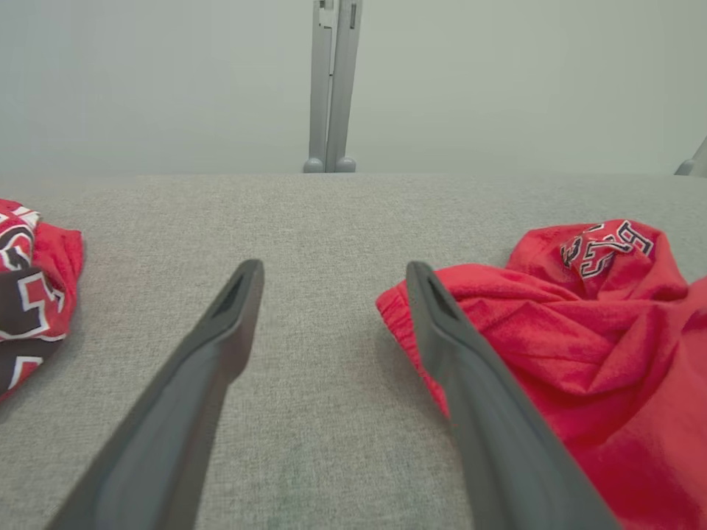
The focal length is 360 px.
1. Of the point at (x=227, y=503) and the point at (x=249, y=24), which one is farther from the camera?
The point at (x=249, y=24)
2. Out of the point at (x=434, y=206) and the garment @ (x=626, y=346), which is closer in?
The garment @ (x=626, y=346)
3. What's the distance from my viewpoint to the point at (x=85, y=266), in cm?
23.2 cm
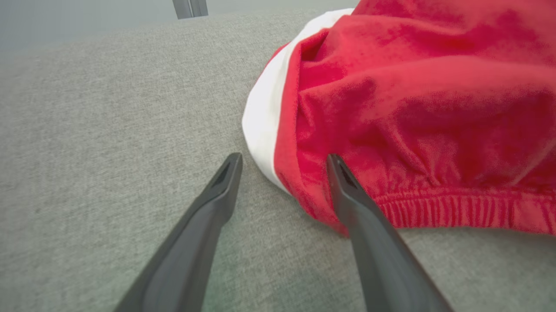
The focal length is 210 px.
4. What's the distance from my viewpoint to the white waistband @ (x=265, y=117), in cm?
11.0 cm
